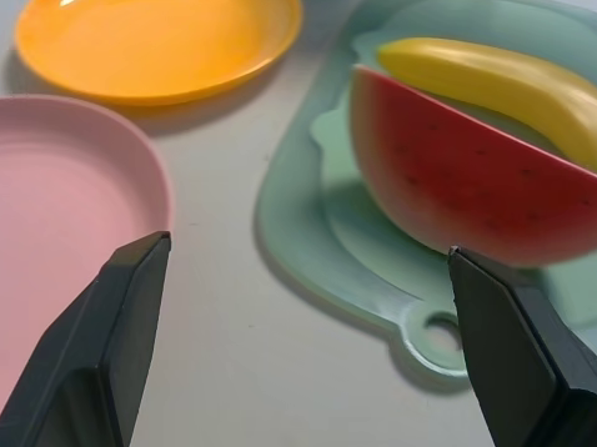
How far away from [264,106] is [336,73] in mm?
59

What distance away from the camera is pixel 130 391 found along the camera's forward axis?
9.1cm

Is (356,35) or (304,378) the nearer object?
(304,378)

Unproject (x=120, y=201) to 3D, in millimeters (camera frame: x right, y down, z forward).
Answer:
(-93, -11, 252)

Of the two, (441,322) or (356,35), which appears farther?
(356,35)

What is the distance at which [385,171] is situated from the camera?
0.225 m

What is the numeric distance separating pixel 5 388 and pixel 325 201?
0.546ft

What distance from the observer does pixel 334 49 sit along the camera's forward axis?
35.1cm

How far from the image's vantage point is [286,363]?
0.204 m

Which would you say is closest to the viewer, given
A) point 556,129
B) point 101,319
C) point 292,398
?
point 101,319

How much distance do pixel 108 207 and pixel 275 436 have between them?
0.470 ft

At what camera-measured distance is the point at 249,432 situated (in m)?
0.187

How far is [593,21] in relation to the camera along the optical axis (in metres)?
0.383

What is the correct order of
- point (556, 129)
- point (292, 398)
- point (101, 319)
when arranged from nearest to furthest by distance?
point (101, 319) < point (292, 398) < point (556, 129)

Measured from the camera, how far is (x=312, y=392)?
19.7 cm

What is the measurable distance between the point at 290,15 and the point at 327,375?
0.258 m

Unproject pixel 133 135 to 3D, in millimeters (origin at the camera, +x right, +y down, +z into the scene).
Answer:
(-86, -46, 253)

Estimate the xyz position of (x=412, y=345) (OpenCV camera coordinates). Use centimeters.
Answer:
(4.6, 5.0, 20.3)

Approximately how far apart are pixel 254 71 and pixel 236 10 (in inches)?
3.89

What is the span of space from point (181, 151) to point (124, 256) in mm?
187

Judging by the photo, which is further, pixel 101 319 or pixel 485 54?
pixel 485 54

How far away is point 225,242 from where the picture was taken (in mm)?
242

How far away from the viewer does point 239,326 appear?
21.4 cm
